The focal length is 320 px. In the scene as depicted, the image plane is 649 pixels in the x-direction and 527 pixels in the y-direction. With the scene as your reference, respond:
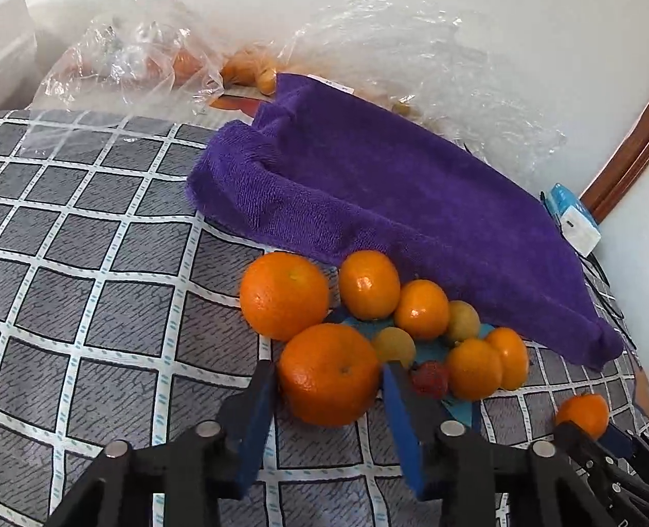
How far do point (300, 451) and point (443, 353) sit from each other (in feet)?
0.32

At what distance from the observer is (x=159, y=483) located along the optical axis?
58 mm

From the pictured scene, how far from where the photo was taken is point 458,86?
36.3 centimetres

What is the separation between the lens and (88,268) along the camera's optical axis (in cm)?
12.2

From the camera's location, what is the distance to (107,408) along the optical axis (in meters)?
0.09

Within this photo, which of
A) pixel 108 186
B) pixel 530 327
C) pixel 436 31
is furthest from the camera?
pixel 436 31

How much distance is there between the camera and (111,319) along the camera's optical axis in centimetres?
11.1

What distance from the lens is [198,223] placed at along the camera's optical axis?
0.516 ft

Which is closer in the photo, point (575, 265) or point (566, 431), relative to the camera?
point (566, 431)

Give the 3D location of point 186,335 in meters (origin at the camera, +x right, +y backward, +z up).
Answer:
(-0.057, -0.120, -0.029)

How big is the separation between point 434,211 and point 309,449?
0.22 m

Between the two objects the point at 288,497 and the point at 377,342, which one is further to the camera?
the point at 377,342

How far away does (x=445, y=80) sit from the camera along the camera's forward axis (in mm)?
362

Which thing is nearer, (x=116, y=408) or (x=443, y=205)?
(x=116, y=408)

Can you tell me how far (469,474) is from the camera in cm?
5.4

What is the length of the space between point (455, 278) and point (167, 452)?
0.556ft

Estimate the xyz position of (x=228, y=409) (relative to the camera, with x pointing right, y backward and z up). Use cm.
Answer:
(-2.9, -8.3, -4.3)

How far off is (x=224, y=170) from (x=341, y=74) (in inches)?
10.38

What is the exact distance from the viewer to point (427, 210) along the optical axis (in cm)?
25.7

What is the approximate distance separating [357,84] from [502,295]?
29.0 cm

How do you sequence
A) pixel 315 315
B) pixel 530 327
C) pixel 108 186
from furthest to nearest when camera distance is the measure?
1. pixel 530 327
2. pixel 108 186
3. pixel 315 315

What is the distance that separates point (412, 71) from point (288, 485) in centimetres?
44.7

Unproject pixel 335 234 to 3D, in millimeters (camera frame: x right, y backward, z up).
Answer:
(5, -166, 15)
